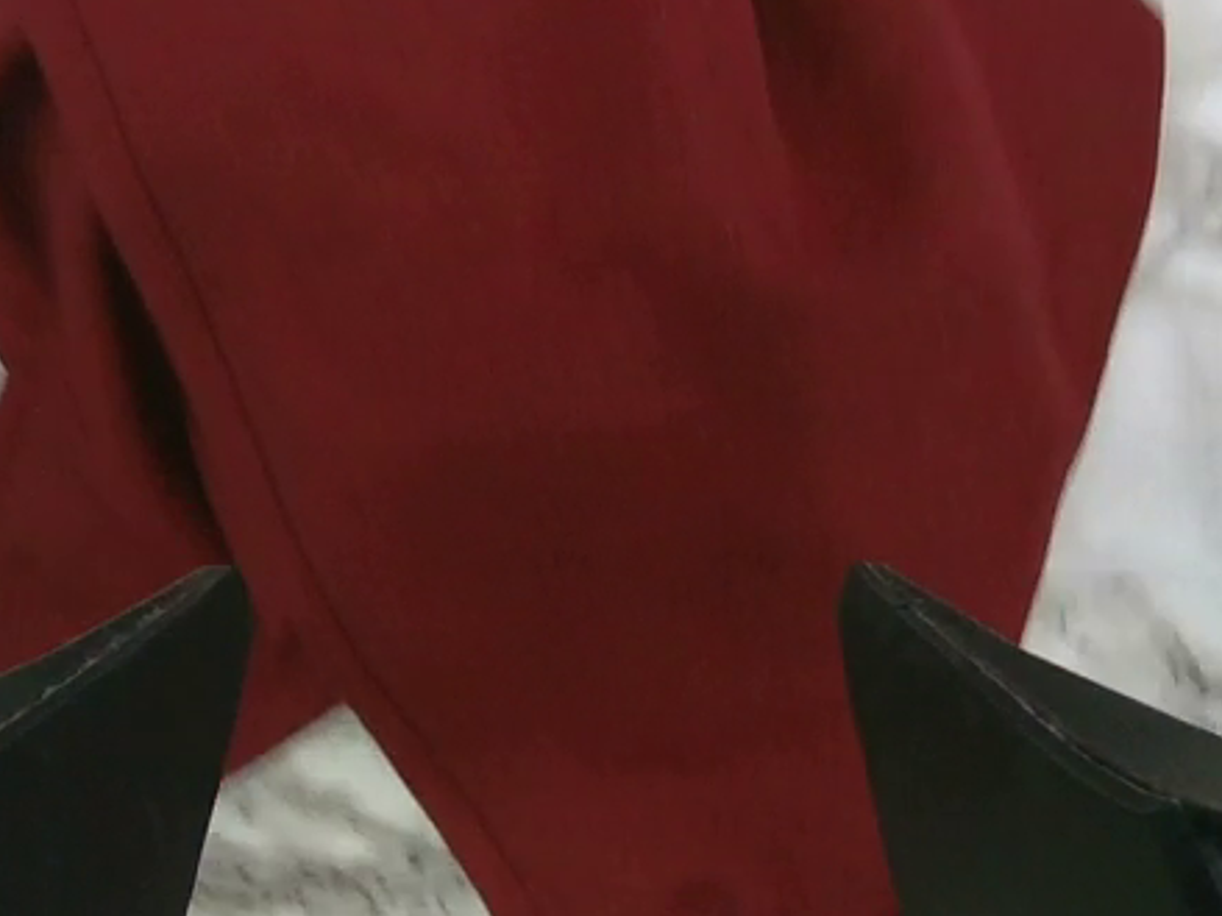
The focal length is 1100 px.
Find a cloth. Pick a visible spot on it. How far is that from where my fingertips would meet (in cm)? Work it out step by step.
Where the fingertips would meet: at (539, 593), depth ≈ 14.9 cm
Cloth: at (541, 218), depth ≈ 20.0 cm
Ahead = object depth - fingertip depth = 20.0 - 14.9 = 5.1 cm
Right of the fingertips ≈ -0.2 cm
Down from the fingertips ≈ -6.2 cm
Distance = sqrt(ahead^2 + right^2 + down^2) = sqrt(5.1^2 + (-0.2)^2 + (-6.2)^2) = 8.0 cm
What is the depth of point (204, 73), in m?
0.20
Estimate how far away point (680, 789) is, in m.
0.24
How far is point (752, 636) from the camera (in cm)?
21.0
